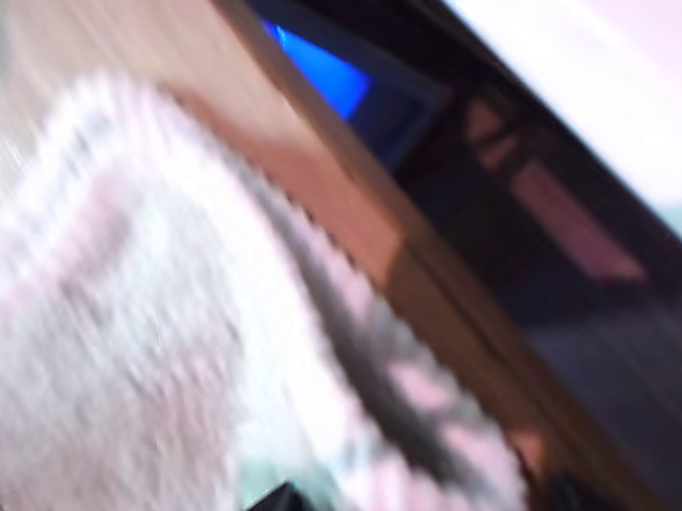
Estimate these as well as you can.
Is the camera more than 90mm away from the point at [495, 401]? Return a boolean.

true

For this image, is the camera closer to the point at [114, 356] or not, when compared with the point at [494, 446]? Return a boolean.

false

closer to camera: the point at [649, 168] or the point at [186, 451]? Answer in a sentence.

The closer one is the point at [649, 168].

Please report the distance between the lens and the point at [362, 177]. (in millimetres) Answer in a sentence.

It's 154mm away.

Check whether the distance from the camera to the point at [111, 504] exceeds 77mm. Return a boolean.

true

